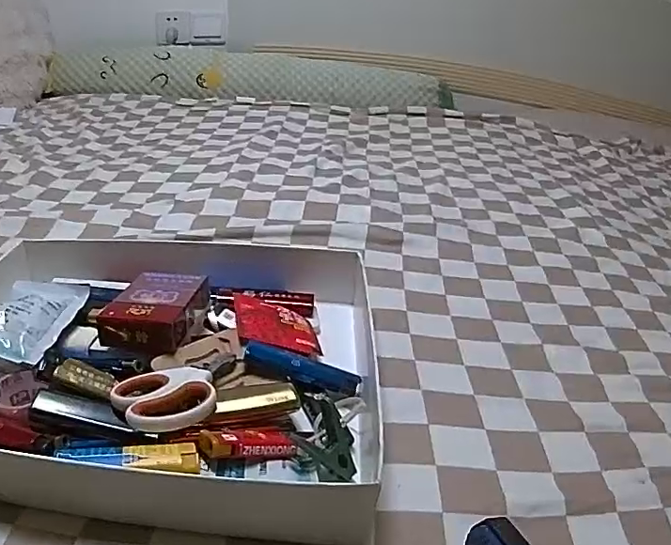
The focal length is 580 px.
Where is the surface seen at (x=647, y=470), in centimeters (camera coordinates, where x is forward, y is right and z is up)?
(34.2, 22.2, -12.4)

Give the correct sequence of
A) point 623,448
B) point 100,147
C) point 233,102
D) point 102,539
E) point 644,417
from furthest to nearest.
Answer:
point 233,102
point 100,147
point 644,417
point 623,448
point 102,539

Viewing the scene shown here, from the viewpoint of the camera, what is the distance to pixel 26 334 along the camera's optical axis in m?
0.352

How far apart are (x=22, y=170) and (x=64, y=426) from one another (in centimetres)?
60.7

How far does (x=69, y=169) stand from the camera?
77.3 centimetres

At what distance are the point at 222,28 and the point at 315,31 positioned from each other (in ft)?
0.707

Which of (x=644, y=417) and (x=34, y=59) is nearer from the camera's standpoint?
(x=644, y=417)

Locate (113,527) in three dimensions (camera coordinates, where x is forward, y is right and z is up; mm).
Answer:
(268, -115, -134)

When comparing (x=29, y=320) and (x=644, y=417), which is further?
(x=644, y=417)

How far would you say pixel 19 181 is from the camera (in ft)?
2.365

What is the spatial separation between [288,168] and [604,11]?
3.259 feet

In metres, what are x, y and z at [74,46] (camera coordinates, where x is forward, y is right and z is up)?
(1.265, -0.614, 0.587)

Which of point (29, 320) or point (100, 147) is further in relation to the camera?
point (100, 147)

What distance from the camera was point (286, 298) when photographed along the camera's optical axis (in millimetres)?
469

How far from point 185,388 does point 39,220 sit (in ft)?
1.325

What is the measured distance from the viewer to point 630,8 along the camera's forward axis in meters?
1.213

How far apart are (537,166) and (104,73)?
36.11 inches

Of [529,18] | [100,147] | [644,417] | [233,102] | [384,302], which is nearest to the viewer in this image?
[644,417]

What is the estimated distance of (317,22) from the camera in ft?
4.145

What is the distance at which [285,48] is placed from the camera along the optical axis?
1.291 metres

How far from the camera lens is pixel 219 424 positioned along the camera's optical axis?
1.061 ft

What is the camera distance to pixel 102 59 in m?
1.186

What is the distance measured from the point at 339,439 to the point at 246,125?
793 millimetres
